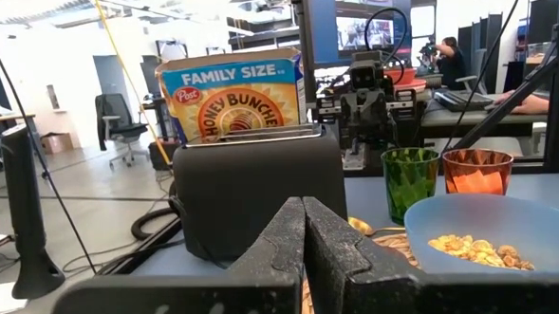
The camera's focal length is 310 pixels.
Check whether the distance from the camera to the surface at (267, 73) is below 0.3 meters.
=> no
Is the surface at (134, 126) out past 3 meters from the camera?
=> yes
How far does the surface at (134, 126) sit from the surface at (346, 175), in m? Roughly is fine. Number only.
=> 4.3
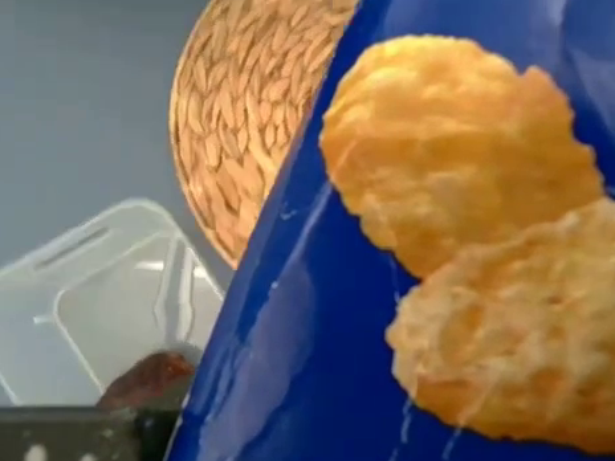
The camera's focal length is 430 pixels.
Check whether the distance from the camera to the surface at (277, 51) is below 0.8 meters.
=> yes
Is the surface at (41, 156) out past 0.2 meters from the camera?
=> yes
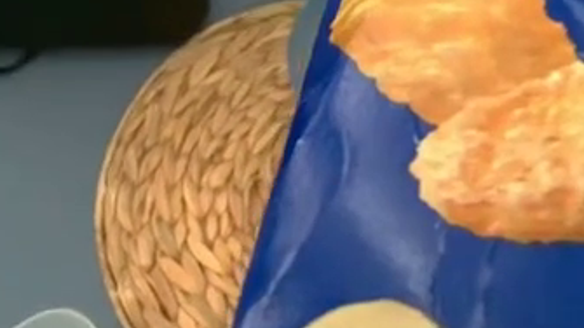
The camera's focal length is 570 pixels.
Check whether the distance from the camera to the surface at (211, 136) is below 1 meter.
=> yes
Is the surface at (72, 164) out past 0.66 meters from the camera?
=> no
